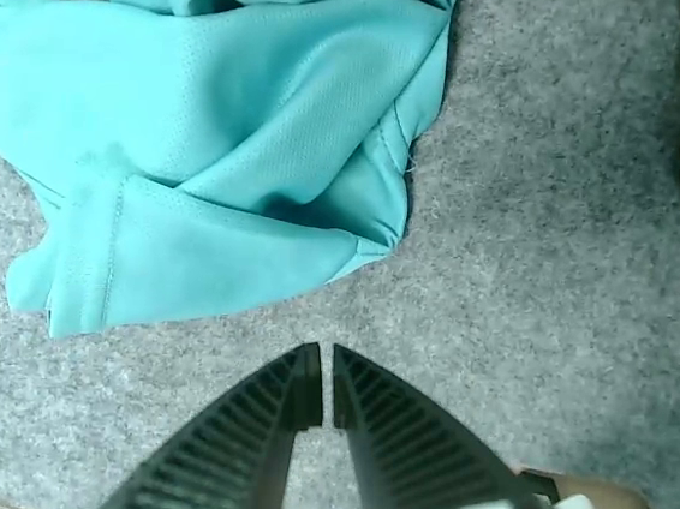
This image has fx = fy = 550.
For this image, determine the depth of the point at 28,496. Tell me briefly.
8.3 in from the camera.

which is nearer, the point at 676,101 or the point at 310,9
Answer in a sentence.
The point at 310,9 is in front.

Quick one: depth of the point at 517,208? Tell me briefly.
About 7.0 in.

